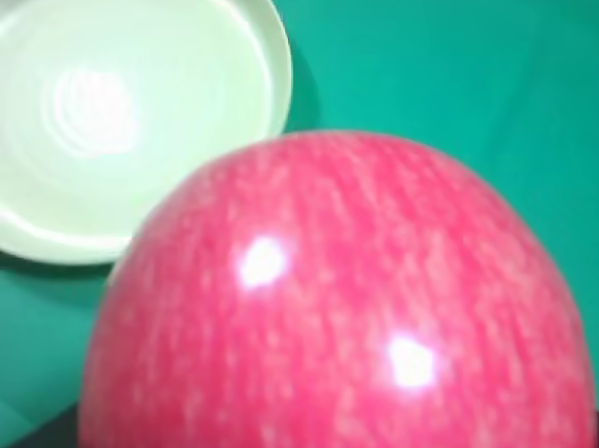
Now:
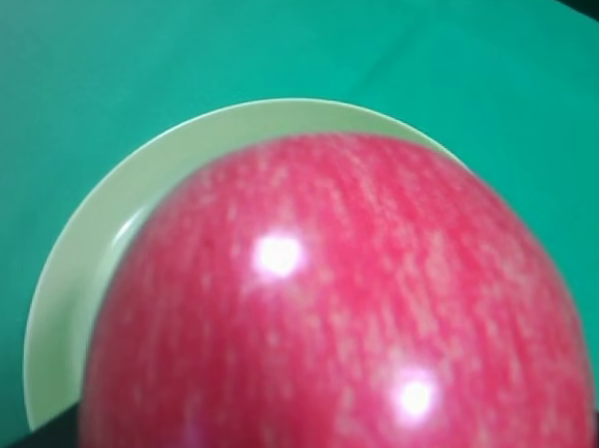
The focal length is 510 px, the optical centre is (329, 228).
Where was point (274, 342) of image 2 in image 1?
moved
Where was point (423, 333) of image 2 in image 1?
moved
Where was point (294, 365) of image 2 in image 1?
moved
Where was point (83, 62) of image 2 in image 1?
out of view
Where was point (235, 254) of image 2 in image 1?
moved
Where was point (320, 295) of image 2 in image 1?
moved
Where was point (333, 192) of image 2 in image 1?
moved
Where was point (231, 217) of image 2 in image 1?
moved
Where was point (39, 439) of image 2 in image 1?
on the gripper
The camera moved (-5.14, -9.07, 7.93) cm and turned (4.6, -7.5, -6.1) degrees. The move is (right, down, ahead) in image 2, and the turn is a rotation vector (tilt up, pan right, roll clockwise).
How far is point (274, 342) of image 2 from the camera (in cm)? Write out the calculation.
Same point in image 1: it moved, so can't triangulate
Depth by eye ≈ 5.6 cm
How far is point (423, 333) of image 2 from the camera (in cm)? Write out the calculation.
Same point in image 1: it moved, so can't triangulate
Depth by eye ≈ 5.8 cm
